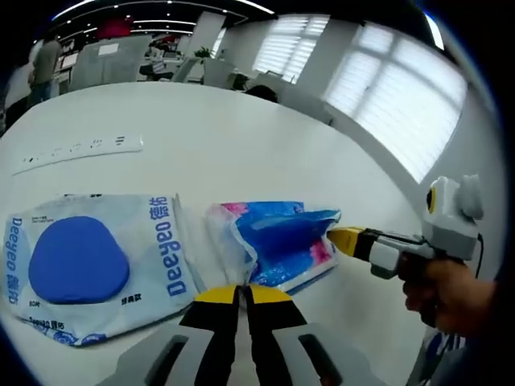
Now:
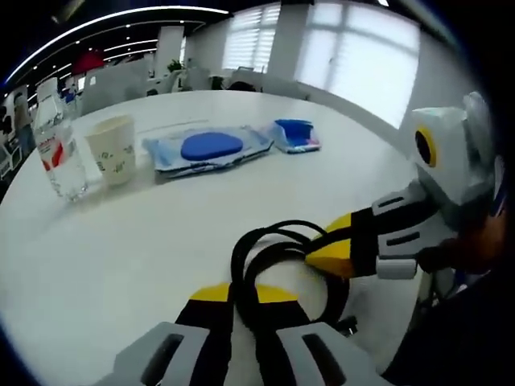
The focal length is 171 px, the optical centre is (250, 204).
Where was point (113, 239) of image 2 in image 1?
out of view
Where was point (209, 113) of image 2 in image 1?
[159, 134]
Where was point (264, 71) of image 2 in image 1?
[293, 81]
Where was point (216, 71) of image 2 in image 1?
[243, 69]
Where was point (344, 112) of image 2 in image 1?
[366, 147]
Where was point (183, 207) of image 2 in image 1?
out of view
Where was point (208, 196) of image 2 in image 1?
out of view
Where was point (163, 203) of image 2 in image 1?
out of view
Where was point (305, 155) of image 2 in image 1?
hidden
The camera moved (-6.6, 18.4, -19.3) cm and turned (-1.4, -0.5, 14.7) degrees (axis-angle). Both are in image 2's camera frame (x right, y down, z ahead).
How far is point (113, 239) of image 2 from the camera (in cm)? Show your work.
In image 1: out of view, so can't triangulate
Depth ≈ 13.6 cm
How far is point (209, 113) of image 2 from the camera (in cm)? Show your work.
In image 1: (159, 134)
Lens distortion: too large to triangulate
Depth ≈ 44.6 cm
